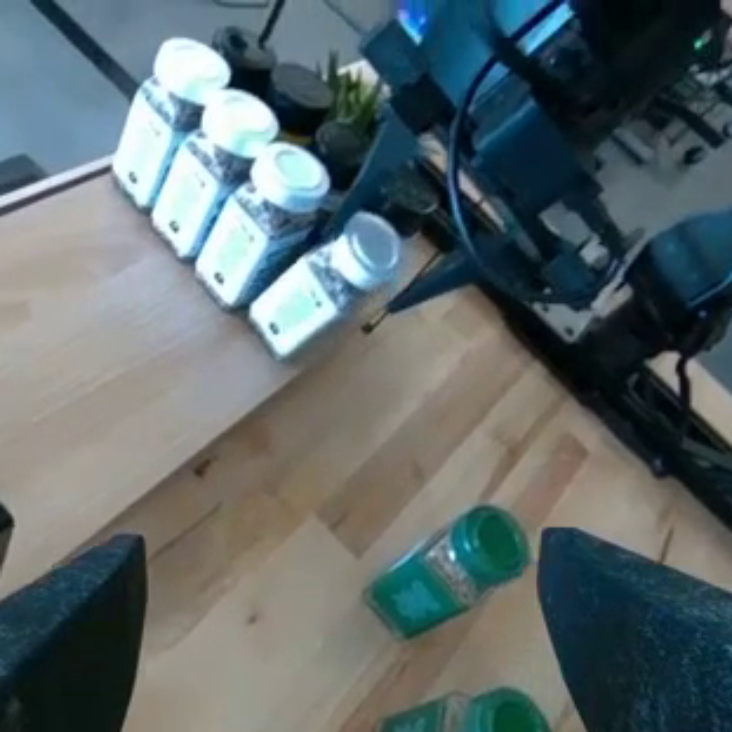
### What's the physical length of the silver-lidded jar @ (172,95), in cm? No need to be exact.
roughly 11 cm

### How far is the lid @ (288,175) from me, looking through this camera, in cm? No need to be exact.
roughly 44 cm

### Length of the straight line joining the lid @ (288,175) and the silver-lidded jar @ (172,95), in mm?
roughly 87 mm

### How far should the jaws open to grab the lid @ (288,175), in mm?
roughly 44 mm

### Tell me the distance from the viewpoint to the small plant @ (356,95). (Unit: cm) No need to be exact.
roughly 61 cm

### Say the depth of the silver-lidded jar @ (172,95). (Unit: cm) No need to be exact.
roughly 45 cm

